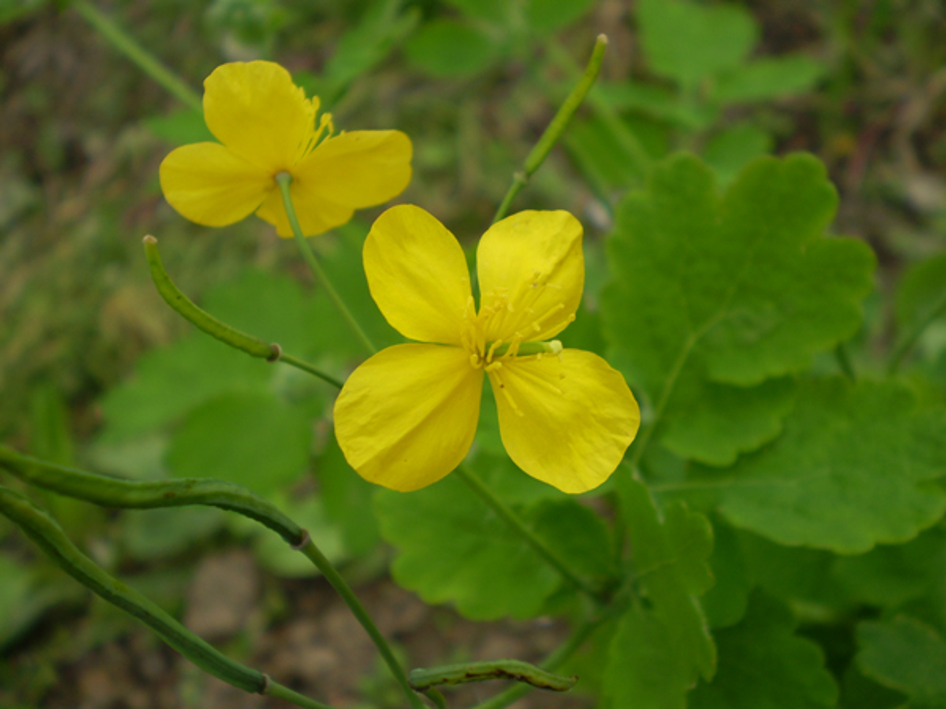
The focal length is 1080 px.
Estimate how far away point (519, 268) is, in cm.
8.5
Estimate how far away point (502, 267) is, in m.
0.085
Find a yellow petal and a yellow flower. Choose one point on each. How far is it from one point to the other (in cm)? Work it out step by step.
Yellow petal: at (565, 418), depth ≈ 8.2 cm
Yellow flower: at (467, 344), depth ≈ 8.5 cm
Difference across the image ≈ 0.9 cm
Depth difference = 8.5 - 8.2 = 0.3 cm
Distance = √(difference across the image² + depth difference²) = √(0.9² + 0.3²) = 0.9 cm
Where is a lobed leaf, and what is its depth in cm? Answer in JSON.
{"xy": [727, 296], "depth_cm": 10.2}
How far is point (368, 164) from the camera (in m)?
0.088
